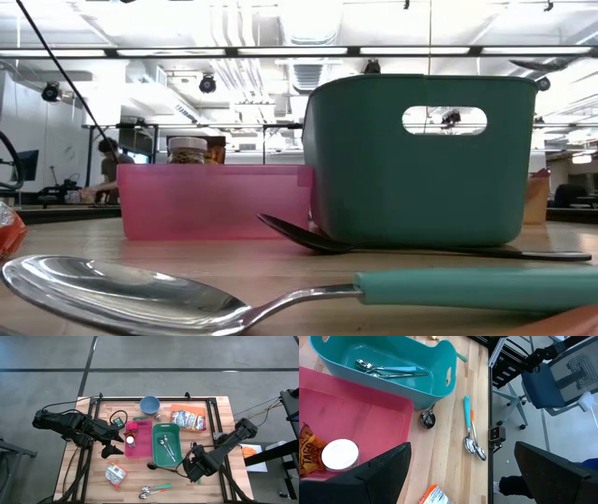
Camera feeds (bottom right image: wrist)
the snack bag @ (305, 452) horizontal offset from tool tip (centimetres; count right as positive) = -21.7
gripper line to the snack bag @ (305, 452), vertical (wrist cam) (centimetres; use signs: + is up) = -6.0
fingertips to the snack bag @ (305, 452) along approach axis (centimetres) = 9.0
